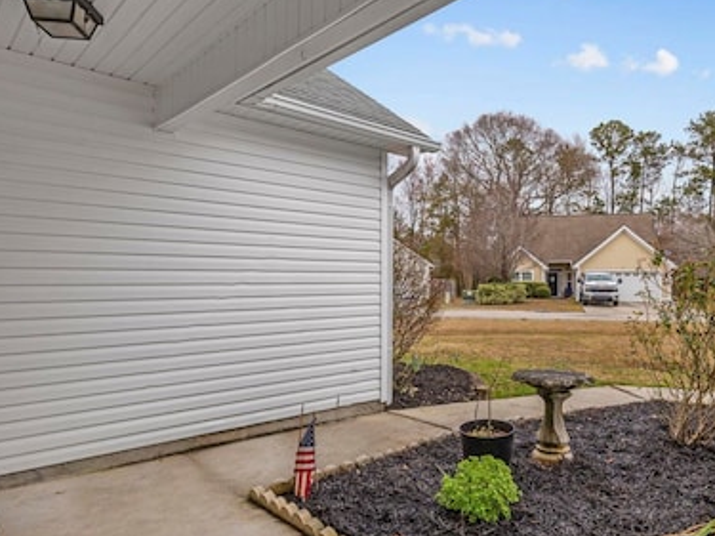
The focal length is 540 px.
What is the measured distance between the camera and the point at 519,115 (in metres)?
23.9

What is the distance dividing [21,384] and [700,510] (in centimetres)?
426

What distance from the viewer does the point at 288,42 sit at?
9.41ft

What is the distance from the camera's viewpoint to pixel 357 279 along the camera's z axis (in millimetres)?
5469

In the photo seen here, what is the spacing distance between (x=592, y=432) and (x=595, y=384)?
230 cm

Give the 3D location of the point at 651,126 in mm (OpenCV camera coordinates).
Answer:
(13602, -6552, 23409)

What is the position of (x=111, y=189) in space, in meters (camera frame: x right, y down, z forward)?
(-1.70, -0.55, 4.25)

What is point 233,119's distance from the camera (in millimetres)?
4742

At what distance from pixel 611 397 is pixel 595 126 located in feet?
75.4

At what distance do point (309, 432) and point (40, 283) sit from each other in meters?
2.10

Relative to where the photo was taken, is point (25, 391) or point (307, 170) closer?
point (25, 391)

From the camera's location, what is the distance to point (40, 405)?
13.0 feet

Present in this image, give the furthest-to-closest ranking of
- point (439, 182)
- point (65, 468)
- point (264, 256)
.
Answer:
point (439, 182)
point (264, 256)
point (65, 468)

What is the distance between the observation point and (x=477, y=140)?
23.9 m

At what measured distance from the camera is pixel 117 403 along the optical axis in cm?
423

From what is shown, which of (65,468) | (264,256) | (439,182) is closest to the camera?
(65,468)

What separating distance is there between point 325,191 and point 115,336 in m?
2.13

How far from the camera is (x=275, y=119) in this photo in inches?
188

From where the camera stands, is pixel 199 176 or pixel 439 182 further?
pixel 439 182

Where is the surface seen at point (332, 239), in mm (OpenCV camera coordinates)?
(-196, -266, 5308)

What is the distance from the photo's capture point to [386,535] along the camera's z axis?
8.95 feet

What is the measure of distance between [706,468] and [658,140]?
950 inches
